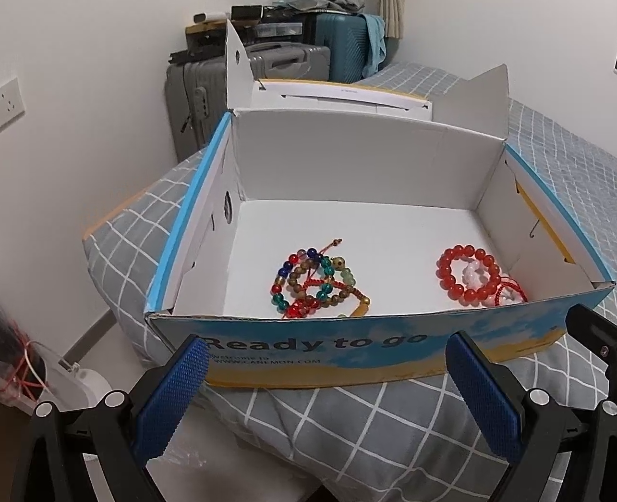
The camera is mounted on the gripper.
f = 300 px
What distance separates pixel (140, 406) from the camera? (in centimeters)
~6.4cm

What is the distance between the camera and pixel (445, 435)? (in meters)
~0.184m

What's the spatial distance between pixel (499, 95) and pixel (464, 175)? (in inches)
~5.2in

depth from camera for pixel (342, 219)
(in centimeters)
~34.4cm

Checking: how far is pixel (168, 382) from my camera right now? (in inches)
~3.1in

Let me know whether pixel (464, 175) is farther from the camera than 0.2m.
yes

